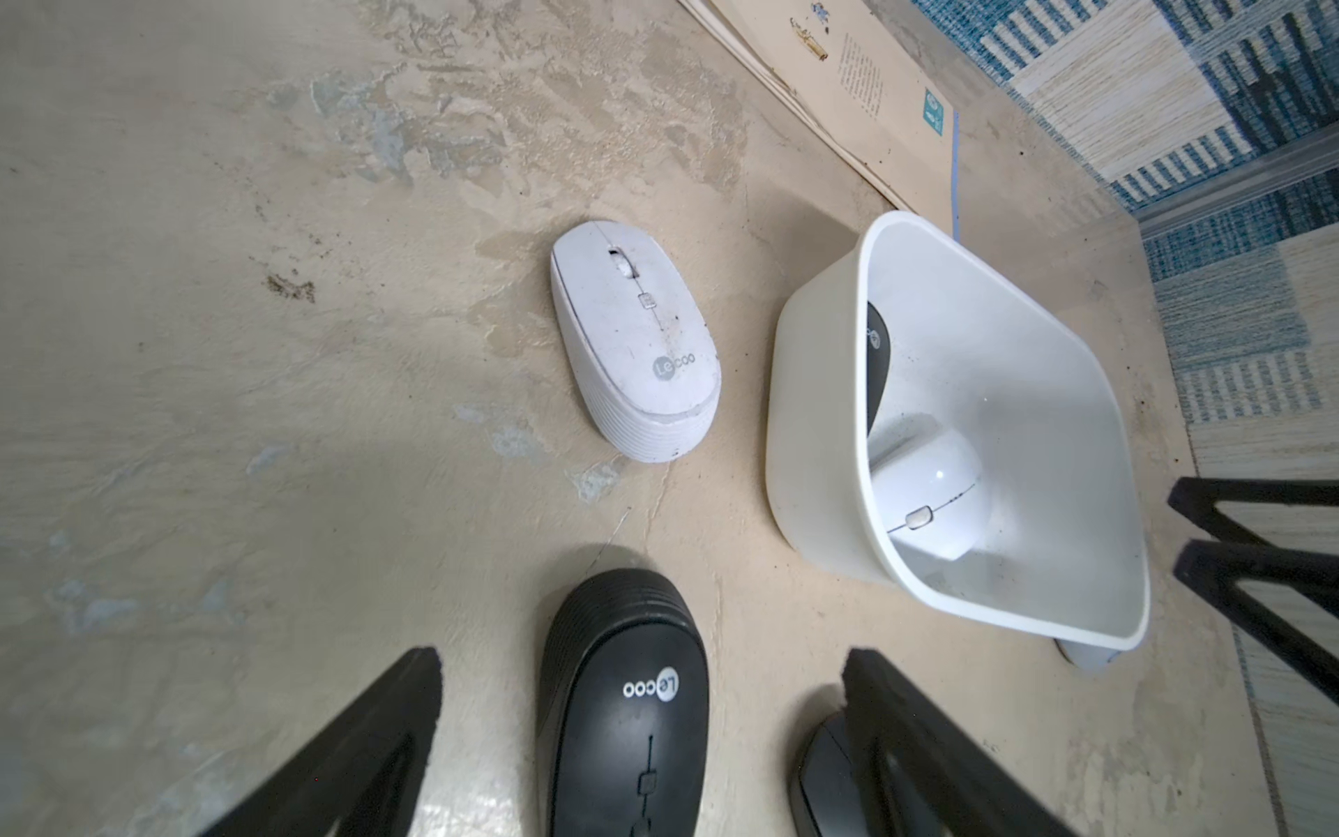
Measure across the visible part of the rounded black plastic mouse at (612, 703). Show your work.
True span ≈ 5.7 cm
Edges: (538, 703), (708, 703)
Span in pixels = 708 − 538 = 170 px
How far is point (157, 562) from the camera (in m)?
0.123
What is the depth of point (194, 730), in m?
0.120
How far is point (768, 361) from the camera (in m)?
0.247
